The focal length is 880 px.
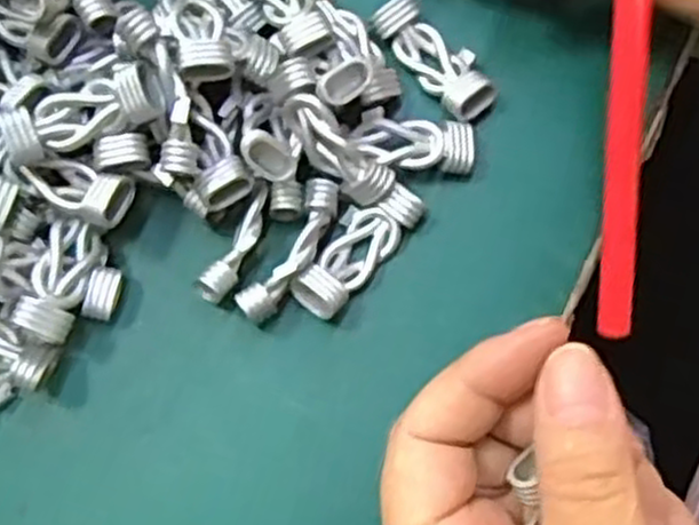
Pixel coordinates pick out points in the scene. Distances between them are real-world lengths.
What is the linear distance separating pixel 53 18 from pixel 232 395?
0.117 m

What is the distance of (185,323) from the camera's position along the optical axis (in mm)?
258

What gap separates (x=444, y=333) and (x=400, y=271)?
22 mm

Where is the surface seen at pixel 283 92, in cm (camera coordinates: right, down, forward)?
(-1.8, -4.7, 24.5)

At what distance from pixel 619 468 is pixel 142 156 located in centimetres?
14.9

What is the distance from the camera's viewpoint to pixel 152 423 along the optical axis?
25.0 cm

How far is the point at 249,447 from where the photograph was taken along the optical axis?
0.247 m

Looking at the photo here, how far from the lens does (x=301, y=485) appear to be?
0.796 feet

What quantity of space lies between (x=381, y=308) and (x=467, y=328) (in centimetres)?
2.5

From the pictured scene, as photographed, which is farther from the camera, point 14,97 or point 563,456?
point 14,97

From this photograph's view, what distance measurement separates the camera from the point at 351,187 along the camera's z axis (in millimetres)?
252

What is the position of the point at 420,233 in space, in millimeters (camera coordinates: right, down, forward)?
(21, -9, 261)

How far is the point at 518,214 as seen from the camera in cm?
26.1

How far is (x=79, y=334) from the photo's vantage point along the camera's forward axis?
0.840 ft

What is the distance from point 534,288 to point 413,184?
4.7cm

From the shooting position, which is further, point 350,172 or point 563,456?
point 350,172

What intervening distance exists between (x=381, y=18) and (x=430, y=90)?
2.7cm

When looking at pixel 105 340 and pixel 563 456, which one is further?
pixel 105 340

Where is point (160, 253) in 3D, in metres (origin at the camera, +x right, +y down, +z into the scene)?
(-0.056, -0.003, 0.262)

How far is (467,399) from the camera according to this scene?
0.200m

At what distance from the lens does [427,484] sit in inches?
7.67
